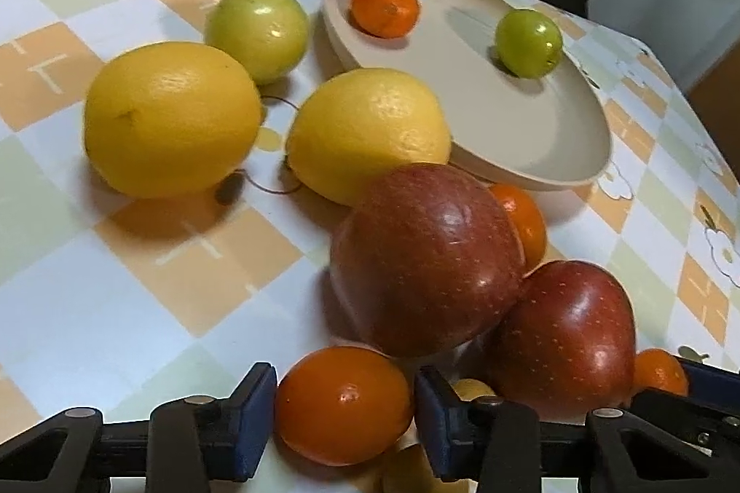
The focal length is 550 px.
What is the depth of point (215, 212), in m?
0.20
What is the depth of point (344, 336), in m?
0.20
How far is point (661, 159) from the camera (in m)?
0.39
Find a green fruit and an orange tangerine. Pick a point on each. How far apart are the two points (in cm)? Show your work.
Green fruit: pixel (257, 33), depth: about 21.9 cm
Orange tangerine: pixel (344, 406), depth: about 13.9 cm
Offset across the image: about 13.8 cm
Depth offset = 21.9 - 13.9 = 8.0 cm
Distance = sqrt(offset across the image^2 + depth offset^2) = sqrt(13.8^2 + 8.0^2) = 16.0 cm
